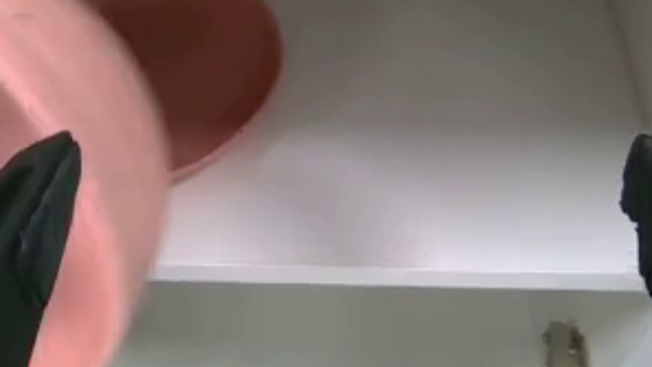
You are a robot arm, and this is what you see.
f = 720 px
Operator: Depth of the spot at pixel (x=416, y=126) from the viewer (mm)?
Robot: 346
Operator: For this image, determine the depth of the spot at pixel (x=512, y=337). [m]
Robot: 0.54
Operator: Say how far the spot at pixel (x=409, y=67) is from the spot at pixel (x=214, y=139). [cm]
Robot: 11
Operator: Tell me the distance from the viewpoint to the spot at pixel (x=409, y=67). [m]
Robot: 0.37
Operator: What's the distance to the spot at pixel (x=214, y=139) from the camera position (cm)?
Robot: 34
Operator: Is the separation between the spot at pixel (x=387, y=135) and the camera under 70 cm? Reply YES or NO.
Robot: YES
